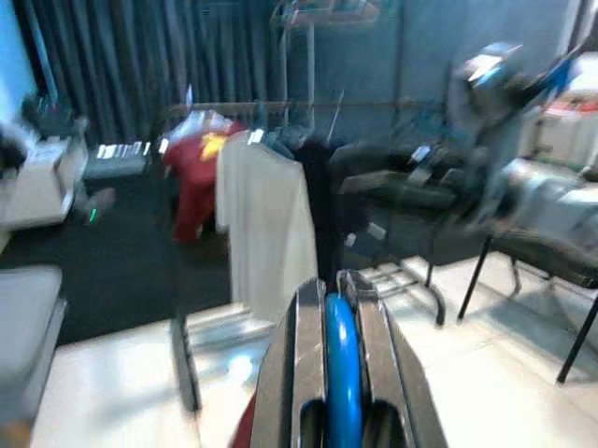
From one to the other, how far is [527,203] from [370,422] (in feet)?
1.052

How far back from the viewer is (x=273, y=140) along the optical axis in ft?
3.434

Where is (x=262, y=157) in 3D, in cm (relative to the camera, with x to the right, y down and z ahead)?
(-11.1, -18.6, 107.3)

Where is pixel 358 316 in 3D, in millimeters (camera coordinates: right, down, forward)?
(13, 21, 85)

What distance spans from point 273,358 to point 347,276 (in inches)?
1.71

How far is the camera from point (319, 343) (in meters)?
0.075

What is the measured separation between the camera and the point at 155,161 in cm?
103.2

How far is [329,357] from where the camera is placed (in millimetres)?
74

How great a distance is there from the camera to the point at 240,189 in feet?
3.954

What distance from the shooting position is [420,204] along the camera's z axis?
0.309m

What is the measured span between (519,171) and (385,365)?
12.57 inches

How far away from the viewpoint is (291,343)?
76 mm

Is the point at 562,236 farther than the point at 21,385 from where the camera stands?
No

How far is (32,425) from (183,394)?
41.9 centimetres

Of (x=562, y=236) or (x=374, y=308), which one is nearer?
(x=374, y=308)

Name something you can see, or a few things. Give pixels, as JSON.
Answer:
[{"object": "clothes rack", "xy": [250, 105]}]

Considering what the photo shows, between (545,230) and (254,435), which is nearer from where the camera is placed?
(254,435)

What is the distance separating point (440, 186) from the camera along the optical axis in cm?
31.2
